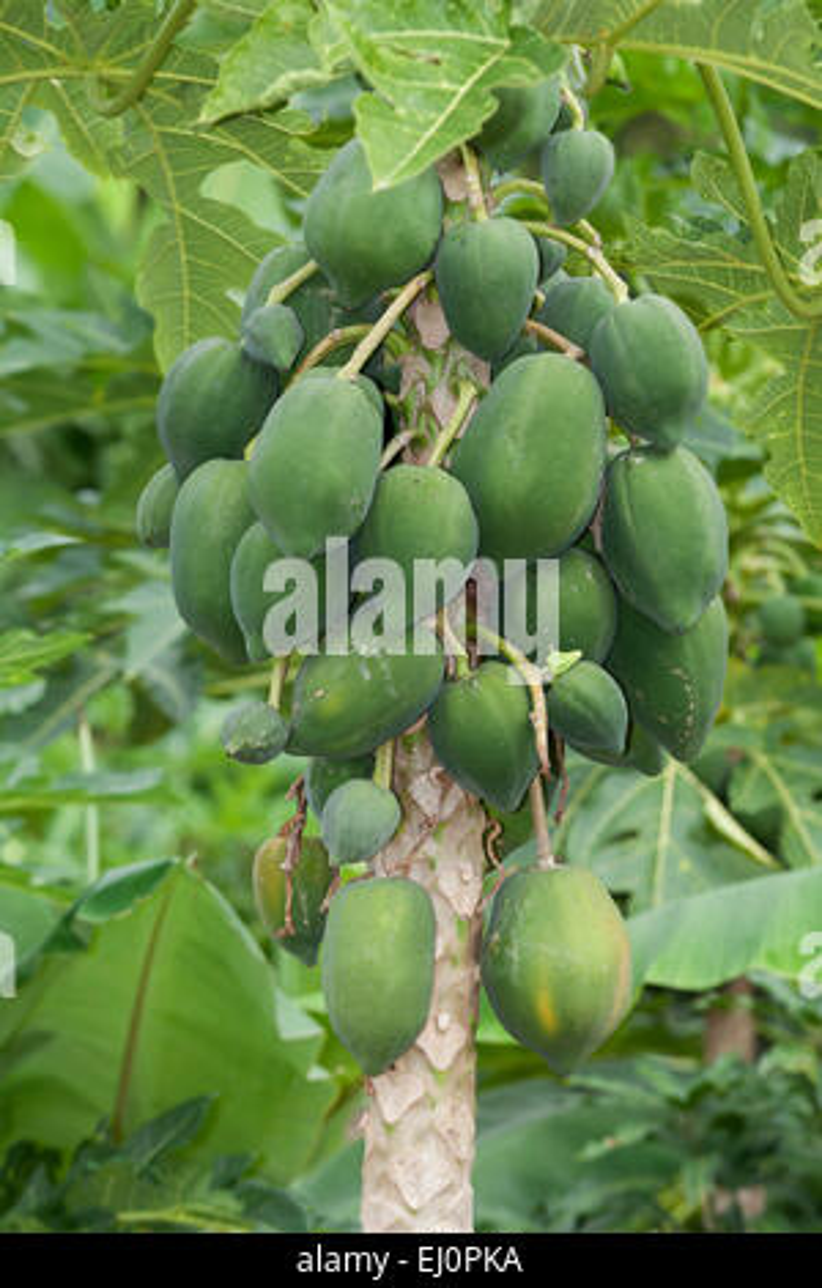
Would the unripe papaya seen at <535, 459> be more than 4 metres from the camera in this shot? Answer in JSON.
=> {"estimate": false}
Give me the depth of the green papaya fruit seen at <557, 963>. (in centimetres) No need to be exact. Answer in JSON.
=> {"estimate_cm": 187}
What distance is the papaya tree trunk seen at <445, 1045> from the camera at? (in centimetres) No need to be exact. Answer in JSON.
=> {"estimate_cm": 192}
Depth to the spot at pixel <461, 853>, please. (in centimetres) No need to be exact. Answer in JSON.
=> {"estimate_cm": 196}
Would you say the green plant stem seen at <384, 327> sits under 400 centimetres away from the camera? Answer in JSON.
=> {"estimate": true}
